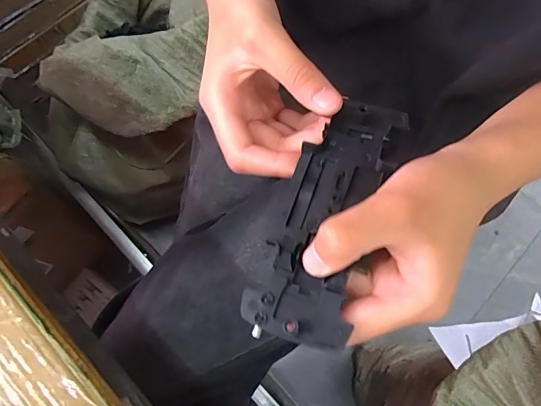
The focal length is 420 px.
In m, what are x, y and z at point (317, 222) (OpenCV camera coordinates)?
(0.022, 0.009, 0.198)

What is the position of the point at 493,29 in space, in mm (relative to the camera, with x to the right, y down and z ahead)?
(138, -108, 260)

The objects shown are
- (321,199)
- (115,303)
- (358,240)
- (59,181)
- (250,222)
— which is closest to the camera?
(358,240)

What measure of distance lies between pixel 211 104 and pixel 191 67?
1.438 feet

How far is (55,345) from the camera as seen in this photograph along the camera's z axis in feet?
0.589

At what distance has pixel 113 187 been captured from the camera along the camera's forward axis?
78.7cm

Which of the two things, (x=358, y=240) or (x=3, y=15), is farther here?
(x=3, y=15)

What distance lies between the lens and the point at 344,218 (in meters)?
0.167

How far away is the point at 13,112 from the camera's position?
0.845m

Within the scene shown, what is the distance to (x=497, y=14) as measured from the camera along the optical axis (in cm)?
25.6

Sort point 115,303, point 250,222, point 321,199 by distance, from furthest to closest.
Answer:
point 115,303 → point 250,222 → point 321,199

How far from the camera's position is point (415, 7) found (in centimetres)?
29.0

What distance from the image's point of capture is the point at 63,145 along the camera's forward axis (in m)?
0.827

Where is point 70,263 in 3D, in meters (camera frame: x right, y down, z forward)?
(-0.401, 0.121, 0.843)

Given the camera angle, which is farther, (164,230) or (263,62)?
(164,230)

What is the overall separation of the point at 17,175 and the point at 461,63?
0.680 metres

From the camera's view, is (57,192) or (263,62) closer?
(263,62)

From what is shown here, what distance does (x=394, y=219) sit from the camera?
16.7 centimetres

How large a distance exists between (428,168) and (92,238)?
863mm

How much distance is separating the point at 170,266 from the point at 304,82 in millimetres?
269

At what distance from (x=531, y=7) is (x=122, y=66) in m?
0.482

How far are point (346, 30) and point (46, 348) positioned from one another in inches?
11.27

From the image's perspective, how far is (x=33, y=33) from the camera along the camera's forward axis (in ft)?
2.883
